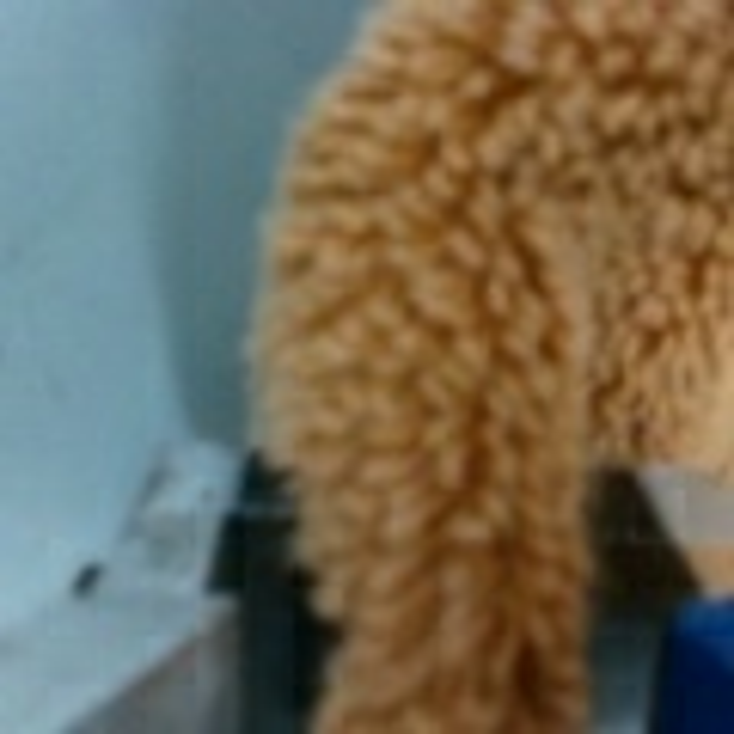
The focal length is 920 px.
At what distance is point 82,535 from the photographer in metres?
0.108

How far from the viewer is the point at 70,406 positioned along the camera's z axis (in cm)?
10.0

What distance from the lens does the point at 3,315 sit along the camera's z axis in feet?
0.309

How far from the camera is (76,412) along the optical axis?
10.1 centimetres

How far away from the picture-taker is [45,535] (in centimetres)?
10.7
